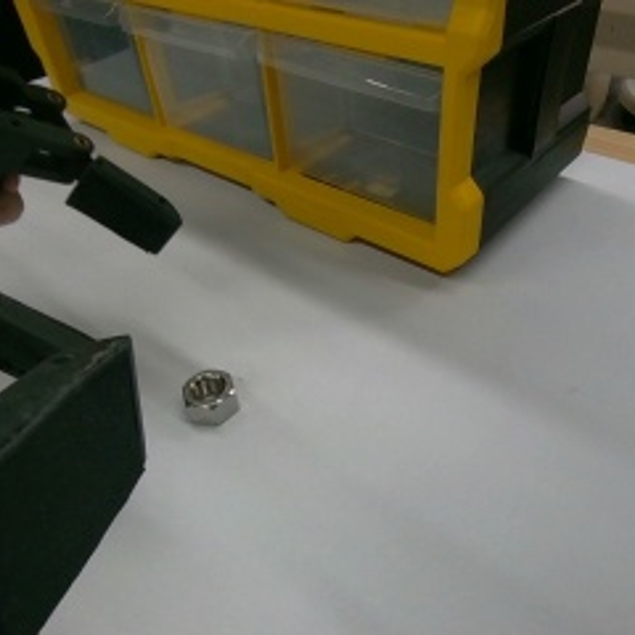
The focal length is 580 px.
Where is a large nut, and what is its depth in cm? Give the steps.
Pixel: (210, 390)
Edges: (183, 398), (236, 398)
Size in the image = 236 − 183 = 53 px
True size ≈ 2.1 cm
Distance = focal length × true size ÷ size in the image = 580 × 2.1 ÷ 53 = 23.0 cm
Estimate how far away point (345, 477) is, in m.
0.216
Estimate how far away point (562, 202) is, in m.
0.355
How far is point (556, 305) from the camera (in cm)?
28.5
